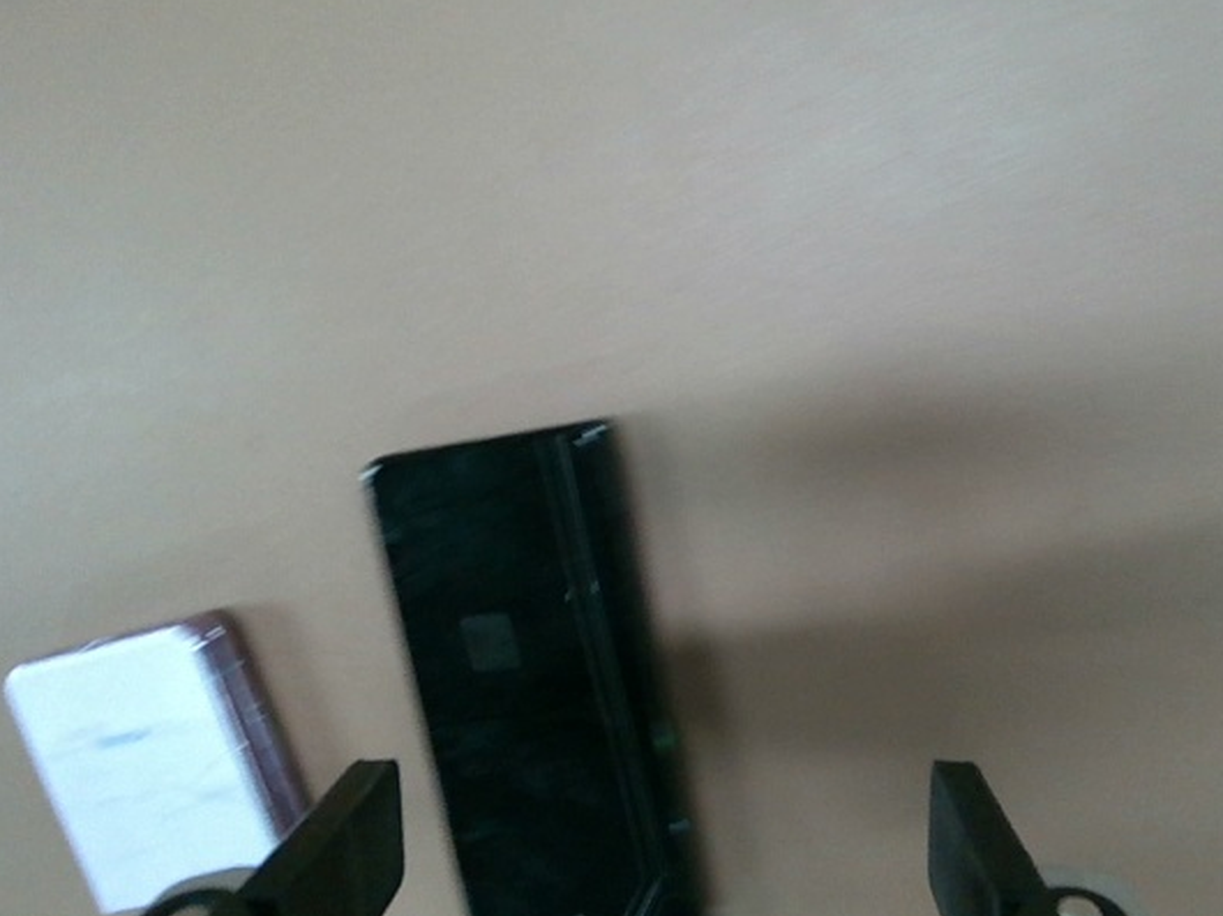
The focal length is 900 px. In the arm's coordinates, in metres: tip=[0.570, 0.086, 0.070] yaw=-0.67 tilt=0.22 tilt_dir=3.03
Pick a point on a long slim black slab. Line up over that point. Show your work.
Long slim black slab: pixel (538, 688)
Spot straight below the gripper: (739, 615)
Offset right in the image: about -0.054 m
Offset up in the image: about -0.019 m
Image right, in the arm's axes = (cos(yaw), sin(yaw)) = (cos(-0.67), sin(-0.67)) = (0.784, -0.621)
Image up, in the arm's axes = (-sin(yaw), cos(yaw)) = (0.621, 0.784)
Move = offset right * image right + offset up * image up = -0.054 * (0.784, -0.621) + (-0.019) * (0.621, 0.784) = (-0.054, 0.019) m
New position = tip + move = (0.570, 0.086) + (-0.054, 0.019) = (0.516, 0.105) m
Length of the move = sqrt((-0.054)^2 + 0.019^2) = 0.057 m
Lined up already (within 0.02 m)? 0.057 >= 0.02, so no
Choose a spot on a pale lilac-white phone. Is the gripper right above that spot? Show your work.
Pale lilac-white phone: pixel (141, 771)
Spot straight below the gripper: (739, 615)
Offset right in the image: about -0.180 m
Offset up in the image: about -0.053 m
Image right, in the arm's axes = (cos(yaw), sin(yaw)) = (cos(-0.67), sin(-0.67)) = (0.784, -0.621)
Image up, in the arm's axes = (-sin(yaw), cos(yaw)) = (0.621, 0.784)
Move = offset right * image right + offset up * image up = -0.180 * (0.784, -0.621) + (-0.053) * (0.621, 0.784) = (-0.174, 0.070) m
New position = tip + move = (0.570, 0.086) + (-0.174, 0.070) = (0.396, 0.156) m
Length of the move = sqrt((-0.174)^2 + 0.070^2) = 0.188 m
Lined up (within 0.02 m)? 0.188 >= 0.02, so no
